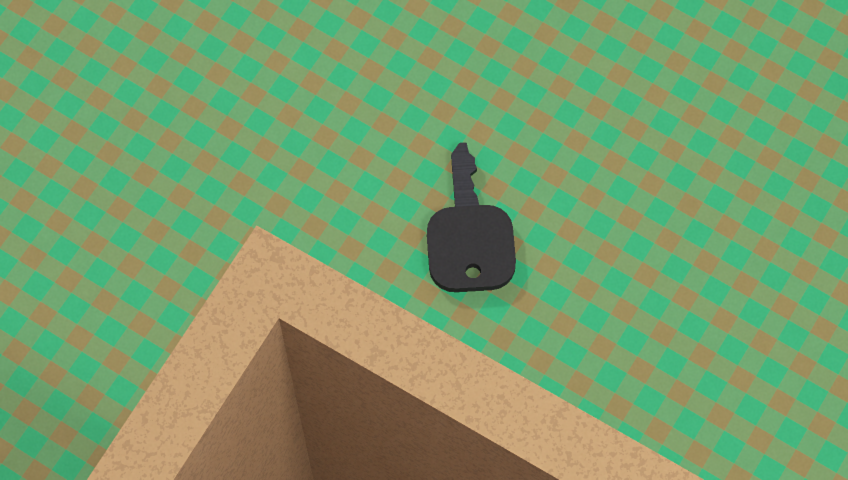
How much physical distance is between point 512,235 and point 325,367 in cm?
23.0

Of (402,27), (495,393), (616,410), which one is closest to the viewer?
(495,393)

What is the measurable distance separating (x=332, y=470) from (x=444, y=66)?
20.4cm

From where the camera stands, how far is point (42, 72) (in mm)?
501

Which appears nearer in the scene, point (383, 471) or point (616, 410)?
point (383, 471)

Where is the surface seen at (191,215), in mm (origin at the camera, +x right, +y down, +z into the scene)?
(-60, -6, 488)

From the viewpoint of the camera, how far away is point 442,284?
47.8 cm

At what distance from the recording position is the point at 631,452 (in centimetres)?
24.1

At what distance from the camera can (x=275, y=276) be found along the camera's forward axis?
249 mm

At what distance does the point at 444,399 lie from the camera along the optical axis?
24.3 centimetres

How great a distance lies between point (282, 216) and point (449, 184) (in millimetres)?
44

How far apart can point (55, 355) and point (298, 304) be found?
24.1 cm

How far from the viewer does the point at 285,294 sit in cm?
24.8

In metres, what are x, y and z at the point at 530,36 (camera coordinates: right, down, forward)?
(0.029, -0.055, 0.506)

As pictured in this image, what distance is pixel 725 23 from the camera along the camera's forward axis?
0.508 metres

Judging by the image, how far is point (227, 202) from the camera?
1.604 ft

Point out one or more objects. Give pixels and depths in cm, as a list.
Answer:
- key (469, 236): 48.3 cm

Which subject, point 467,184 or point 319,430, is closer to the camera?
point 319,430
